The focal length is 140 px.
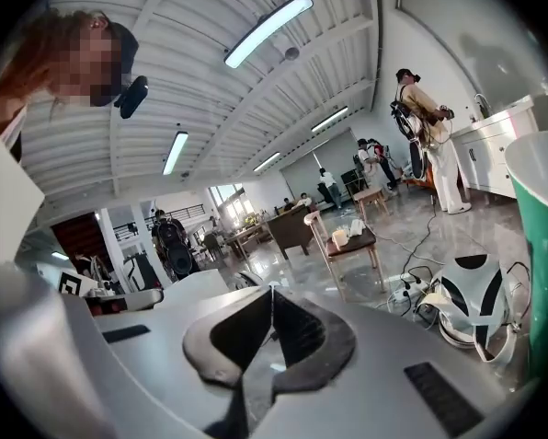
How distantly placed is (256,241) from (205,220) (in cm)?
189.5

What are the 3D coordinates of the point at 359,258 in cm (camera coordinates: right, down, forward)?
(92.1, 42.1, 135.5)

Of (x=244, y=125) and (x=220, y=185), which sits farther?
(x=220, y=185)

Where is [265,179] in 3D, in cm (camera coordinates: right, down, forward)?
(-27.2, -123.9, 425.1)

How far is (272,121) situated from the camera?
3061mm

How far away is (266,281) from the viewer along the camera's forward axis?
74.90 inches

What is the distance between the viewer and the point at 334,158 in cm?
401.0

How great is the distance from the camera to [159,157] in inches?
89.95

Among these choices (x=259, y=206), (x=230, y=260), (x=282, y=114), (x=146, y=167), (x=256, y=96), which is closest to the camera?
(x=256, y=96)

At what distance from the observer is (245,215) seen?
3910 mm

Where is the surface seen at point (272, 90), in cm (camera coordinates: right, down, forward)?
(-1.7, -243.2, 206.2)

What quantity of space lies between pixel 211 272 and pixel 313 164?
4.255 m

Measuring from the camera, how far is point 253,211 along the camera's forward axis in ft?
14.010

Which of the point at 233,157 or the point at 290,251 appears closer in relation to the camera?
the point at 290,251

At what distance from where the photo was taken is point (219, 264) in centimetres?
372.3

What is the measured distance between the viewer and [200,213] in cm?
398.1

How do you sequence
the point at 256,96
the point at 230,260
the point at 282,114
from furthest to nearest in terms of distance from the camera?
1. the point at 230,260
2. the point at 282,114
3. the point at 256,96

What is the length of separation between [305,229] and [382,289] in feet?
5.381

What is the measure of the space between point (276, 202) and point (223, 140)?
2.228m

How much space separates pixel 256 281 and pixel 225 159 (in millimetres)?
3648

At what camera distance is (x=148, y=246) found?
2528 mm

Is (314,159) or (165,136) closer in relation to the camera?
(165,136)

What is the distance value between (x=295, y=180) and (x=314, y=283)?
383.2cm
